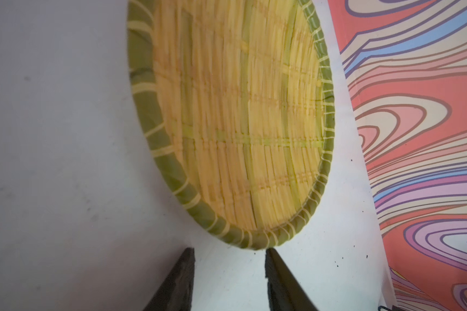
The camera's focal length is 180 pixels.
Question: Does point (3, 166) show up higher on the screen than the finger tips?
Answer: Yes.

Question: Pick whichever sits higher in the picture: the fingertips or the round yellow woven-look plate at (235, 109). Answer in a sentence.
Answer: In the picture, the round yellow woven-look plate at (235, 109) appears higher than the fingertips.

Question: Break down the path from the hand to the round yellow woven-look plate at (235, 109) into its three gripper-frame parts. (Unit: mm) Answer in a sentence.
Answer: Measured from the fingertips in the gripper frame, the round yellow woven-look plate at (235, 109) lies 4 mm to the right, 63 mm up and 45 mm forward.

